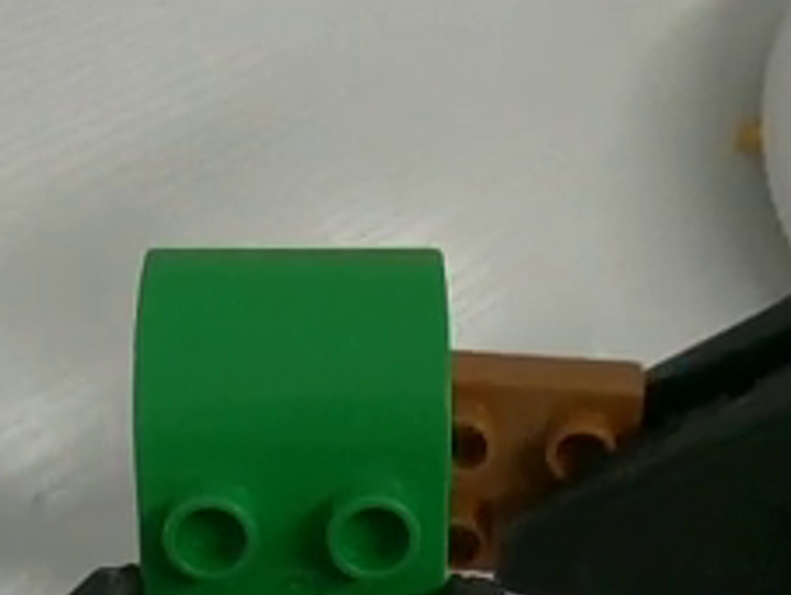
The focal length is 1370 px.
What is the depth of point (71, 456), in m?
0.34
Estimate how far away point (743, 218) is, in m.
0.43
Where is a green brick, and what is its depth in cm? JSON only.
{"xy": [288, 390], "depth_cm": 13.2}
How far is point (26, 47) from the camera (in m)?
0.35
